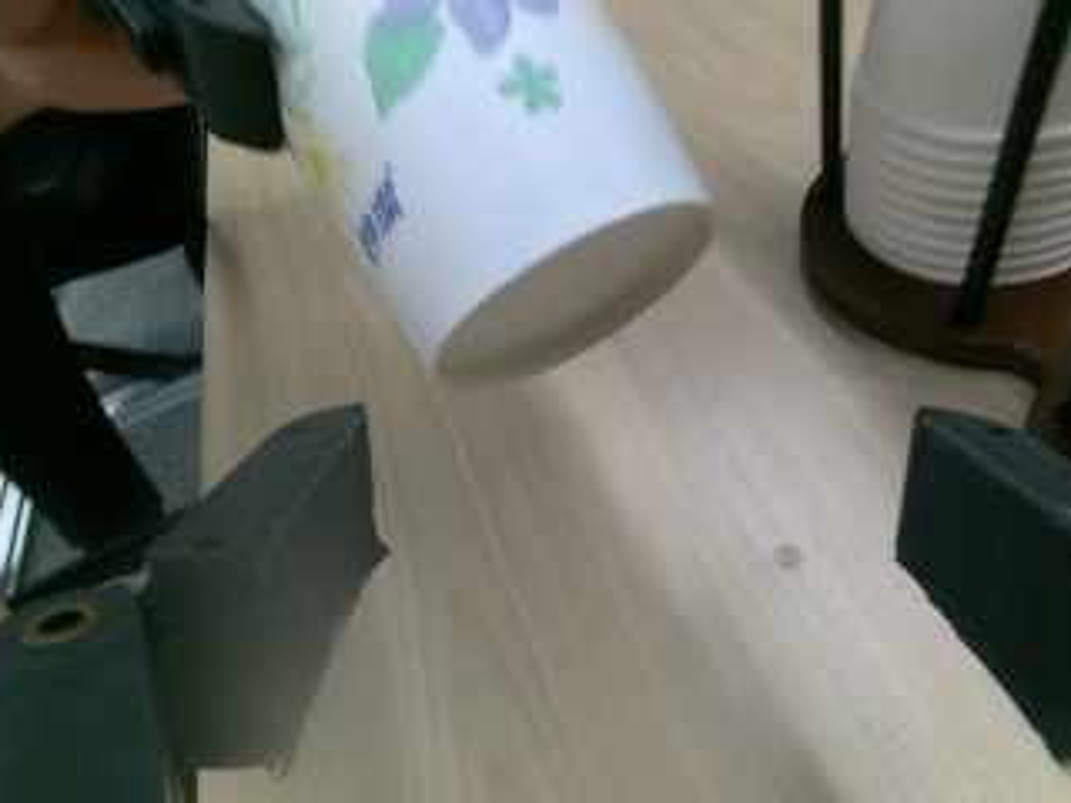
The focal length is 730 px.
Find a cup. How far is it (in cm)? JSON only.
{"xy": [490, 185], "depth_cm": 9.7}
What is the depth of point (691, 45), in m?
0.35
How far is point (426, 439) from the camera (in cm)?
22.5
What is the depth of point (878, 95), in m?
0.18
